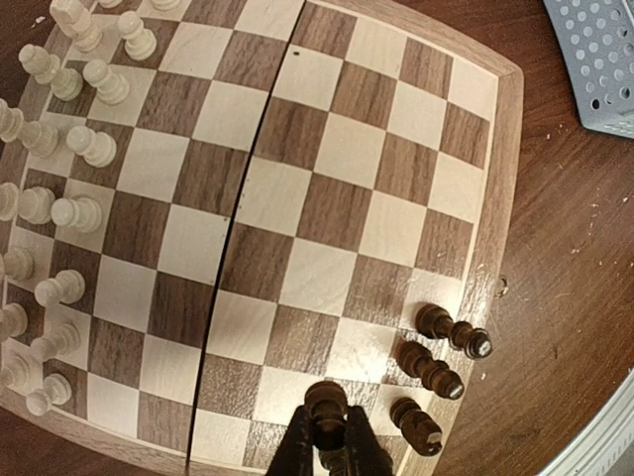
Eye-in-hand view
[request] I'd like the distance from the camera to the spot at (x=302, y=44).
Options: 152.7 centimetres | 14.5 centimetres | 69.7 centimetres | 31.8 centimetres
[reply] 14.5 centimetres
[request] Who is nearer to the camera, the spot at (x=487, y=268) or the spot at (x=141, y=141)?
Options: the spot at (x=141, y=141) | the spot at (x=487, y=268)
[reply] the spot at (x=141, y=141)
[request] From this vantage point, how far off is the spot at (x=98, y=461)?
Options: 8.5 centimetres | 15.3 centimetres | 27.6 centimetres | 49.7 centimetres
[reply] 15.3 centimetres
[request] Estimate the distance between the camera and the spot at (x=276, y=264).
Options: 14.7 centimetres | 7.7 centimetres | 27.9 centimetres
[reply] 14.7 centimetres
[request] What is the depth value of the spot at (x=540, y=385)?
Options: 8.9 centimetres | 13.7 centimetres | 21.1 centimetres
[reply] 21.1 centimetres
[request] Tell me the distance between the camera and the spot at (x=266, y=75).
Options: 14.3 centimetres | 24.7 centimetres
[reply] 14.3 centimetres
